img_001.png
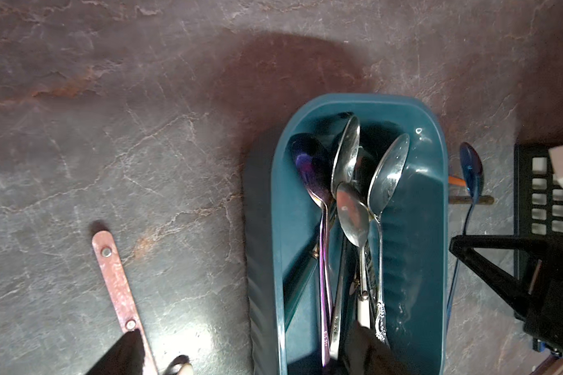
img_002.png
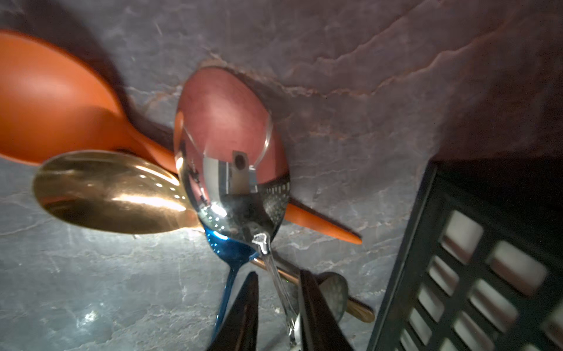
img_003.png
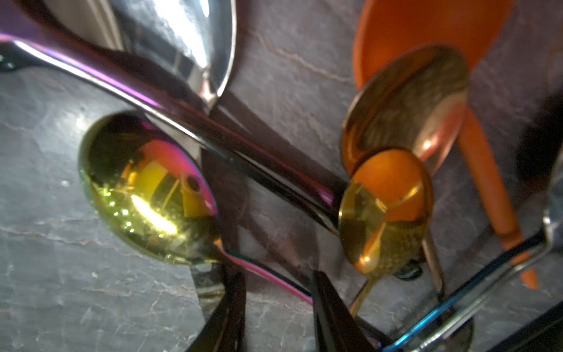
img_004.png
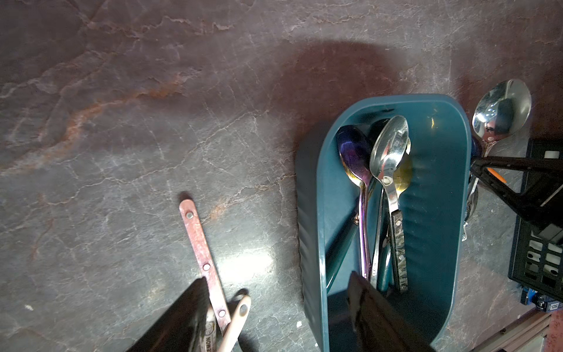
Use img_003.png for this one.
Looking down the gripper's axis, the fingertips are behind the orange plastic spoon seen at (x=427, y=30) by 0.8 centimeters.
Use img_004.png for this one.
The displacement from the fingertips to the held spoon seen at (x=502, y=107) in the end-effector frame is 28.6 centimeters to the right, 4.6 centimeters up and 19.9 centimeters forward.
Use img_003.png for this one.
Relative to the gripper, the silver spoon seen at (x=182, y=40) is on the left.
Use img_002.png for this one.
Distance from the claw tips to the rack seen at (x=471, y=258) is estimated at 9.0 centimeters.
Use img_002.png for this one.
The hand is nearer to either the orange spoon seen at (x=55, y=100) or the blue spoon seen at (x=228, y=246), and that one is the blue spoon.
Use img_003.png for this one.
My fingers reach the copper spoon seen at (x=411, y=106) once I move 4.1 centimeters to the right, 7.8 centimeters up and 0.1 centimeters forward.
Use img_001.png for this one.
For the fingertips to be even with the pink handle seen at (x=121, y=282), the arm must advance 6.4 centimeters.
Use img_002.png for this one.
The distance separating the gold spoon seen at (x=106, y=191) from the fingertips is 8.4 centimeters.
